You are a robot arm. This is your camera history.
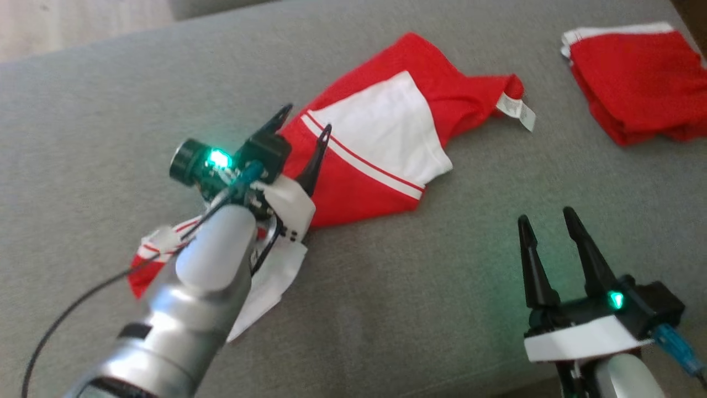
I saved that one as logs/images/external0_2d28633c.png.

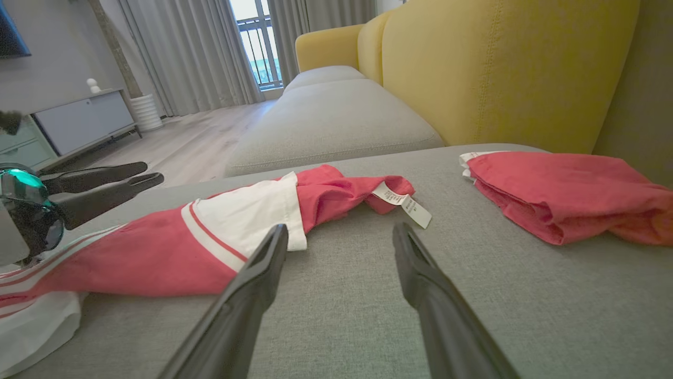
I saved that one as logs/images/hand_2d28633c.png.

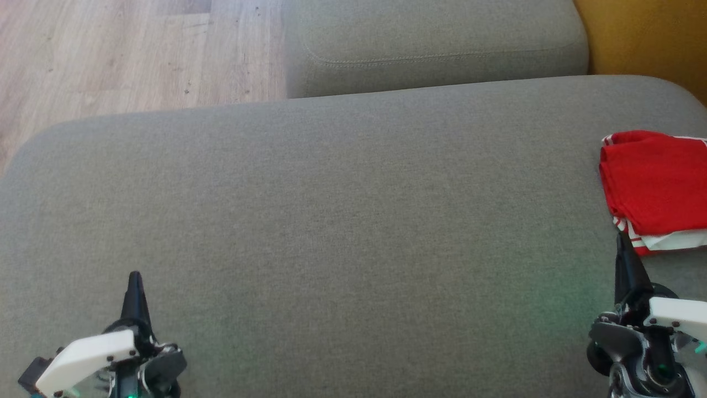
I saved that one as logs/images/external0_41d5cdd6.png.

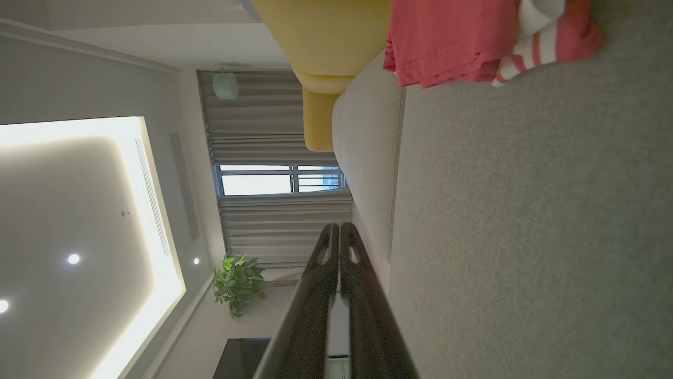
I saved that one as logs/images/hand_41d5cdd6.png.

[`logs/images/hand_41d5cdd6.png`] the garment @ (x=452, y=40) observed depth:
17.1 cm
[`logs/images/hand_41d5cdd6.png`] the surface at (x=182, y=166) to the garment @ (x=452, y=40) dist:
387.5 cm
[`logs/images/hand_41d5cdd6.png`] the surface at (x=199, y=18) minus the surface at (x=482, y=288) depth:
129.4 cm
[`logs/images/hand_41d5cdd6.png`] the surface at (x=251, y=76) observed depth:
329.9 cm
